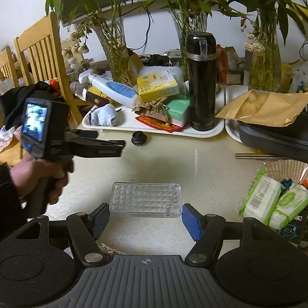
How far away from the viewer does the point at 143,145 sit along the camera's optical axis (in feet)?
1.452

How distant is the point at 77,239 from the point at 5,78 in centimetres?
140.7

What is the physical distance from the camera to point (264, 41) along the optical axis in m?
0.338

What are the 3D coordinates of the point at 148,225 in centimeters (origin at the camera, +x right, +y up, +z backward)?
(-1.0, -12.8, -30.3)

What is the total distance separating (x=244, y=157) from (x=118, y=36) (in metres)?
0.506

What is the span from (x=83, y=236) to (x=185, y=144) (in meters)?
0.374

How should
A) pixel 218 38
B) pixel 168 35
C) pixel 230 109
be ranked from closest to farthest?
pixel 230 109, pixel 218 38, pixel 168 35

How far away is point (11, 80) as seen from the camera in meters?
0.795

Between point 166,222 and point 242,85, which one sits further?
point 242,85

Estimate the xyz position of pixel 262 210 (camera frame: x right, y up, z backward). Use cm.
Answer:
(17.7, -8.9, -23.9)

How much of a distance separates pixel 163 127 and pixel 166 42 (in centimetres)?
73.4

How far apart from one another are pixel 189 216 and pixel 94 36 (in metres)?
1.305

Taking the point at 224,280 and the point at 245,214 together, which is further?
the point at 245,214

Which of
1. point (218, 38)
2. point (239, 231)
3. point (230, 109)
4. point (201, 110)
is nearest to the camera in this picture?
point (239, 231)

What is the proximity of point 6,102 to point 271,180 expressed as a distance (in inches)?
40.57

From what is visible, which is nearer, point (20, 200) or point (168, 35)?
point (20, 200)

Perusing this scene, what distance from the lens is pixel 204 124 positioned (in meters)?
0.424

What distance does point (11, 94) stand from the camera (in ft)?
2.095

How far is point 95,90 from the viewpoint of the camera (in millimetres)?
547

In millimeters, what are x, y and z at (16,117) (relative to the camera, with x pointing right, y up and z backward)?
(-633, 184, -634)

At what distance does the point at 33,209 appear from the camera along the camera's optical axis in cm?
22.1

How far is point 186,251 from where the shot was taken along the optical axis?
259 millimetres

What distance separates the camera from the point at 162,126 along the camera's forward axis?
0.458 m
